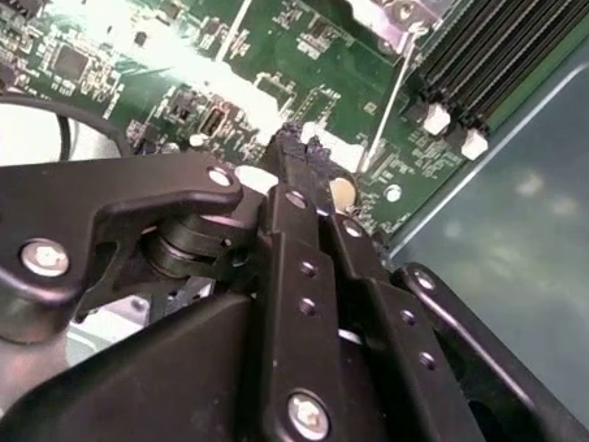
The distance from the camera to the surface at (52, 425) is five centimetres.
The distance from the camera to the surface at (22, 286) is six centimetres.
The distance from the camera to the surface at (102, 42) is nineteen centimetres.
The distance from the camera to the surface at (198, 98) is twenty-one centimetres.
The distance from the camera to the surface at (321, 33) is nineteen centimetres.
The distance from the camera to the surface at (138, 364) is seven centimetres.
The distance from the surface at (321, 33) to the surface at (22, 286) is sixteen centimetres.
